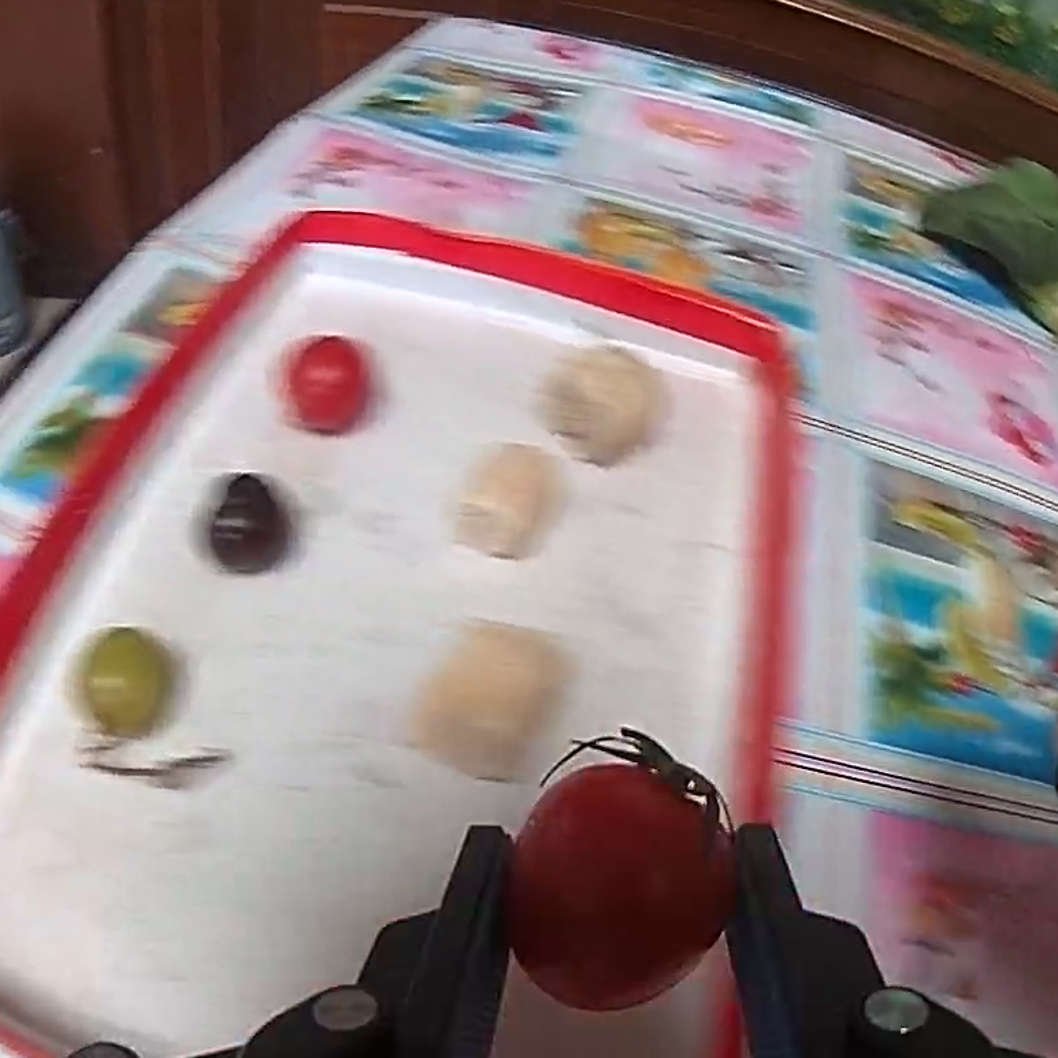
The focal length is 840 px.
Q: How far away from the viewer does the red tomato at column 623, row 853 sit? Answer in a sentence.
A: From where the picture was taken, the red tomato at column 623, row 853 is about 0.100 meters away.
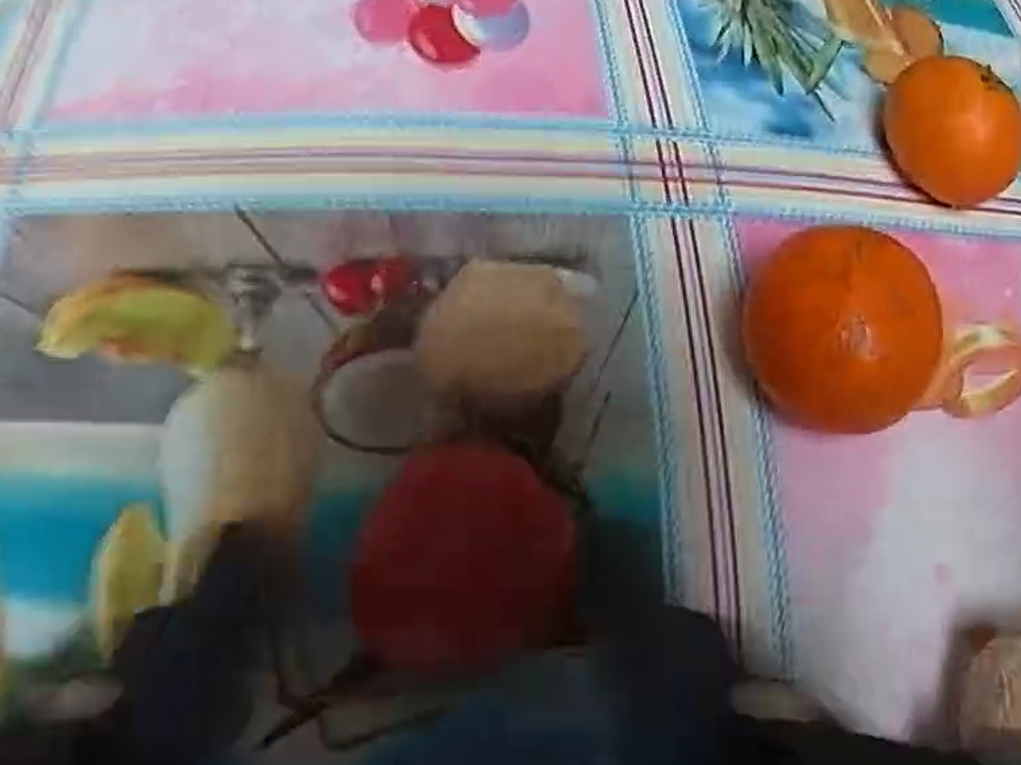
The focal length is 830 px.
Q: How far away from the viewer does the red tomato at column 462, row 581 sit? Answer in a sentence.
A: From where the picture was taken, the red tomato at column 462, row 581 is about 0.101 meters away.
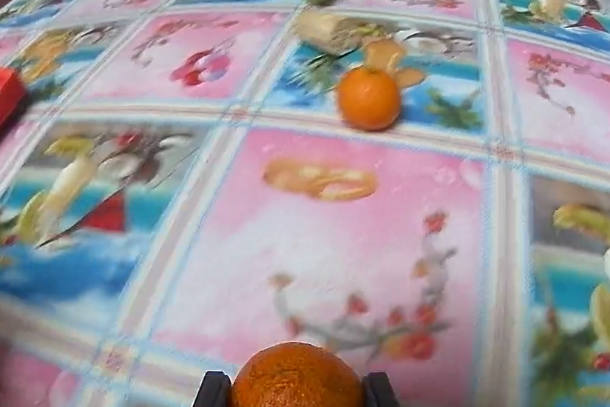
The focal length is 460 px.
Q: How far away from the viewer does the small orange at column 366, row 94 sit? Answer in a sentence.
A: From where the picture was taken, the small orange at column 366, row 94 is about 0.205 meters away.
